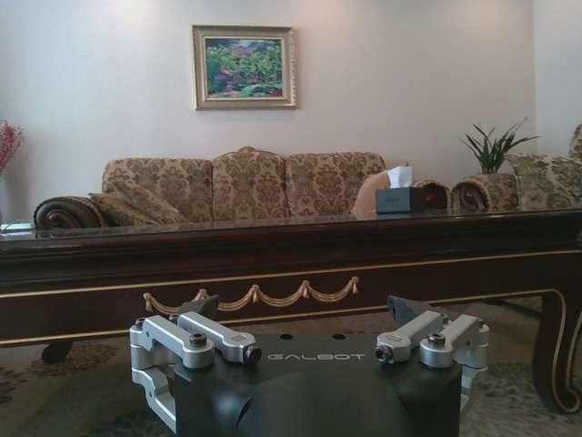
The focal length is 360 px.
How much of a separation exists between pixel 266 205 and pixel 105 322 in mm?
1848

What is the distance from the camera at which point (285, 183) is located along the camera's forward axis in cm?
258.7

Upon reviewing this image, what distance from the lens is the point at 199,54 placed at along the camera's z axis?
2.75 meters

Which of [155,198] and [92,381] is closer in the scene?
[92,381]

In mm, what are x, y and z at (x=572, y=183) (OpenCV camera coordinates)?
(1313, -173, 1620)

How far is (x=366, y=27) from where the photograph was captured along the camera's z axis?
292.0 centimetres

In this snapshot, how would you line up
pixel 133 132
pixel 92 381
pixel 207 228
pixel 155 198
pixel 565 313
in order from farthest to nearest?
1. pixel 133 132
2. pixel 155 198
3. pixel 92 381
4. pixel 565 313
5. pixel 207 228

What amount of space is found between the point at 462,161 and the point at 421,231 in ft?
8.64

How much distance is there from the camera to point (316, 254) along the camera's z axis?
75.2 centimetres

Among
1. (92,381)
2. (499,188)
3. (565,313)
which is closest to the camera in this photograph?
(565,313)

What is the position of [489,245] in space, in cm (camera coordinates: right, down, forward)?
(46.3, 5.6, 80.8)

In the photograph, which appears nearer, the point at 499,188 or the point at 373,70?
the point at 499,188

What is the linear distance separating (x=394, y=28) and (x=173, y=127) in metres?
1.99

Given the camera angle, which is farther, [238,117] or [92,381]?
[238,117]

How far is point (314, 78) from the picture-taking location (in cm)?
287.6

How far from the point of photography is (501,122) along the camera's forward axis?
3.09 meters

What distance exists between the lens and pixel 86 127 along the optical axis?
2.66 metres

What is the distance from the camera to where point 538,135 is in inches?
123.11

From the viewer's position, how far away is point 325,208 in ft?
8.23

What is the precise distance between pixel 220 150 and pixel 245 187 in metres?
0.48

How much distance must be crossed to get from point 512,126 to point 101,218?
3.32 meters

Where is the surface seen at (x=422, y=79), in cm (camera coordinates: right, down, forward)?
(114.6, -119.6, 299.1)

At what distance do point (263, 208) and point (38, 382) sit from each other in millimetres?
1609
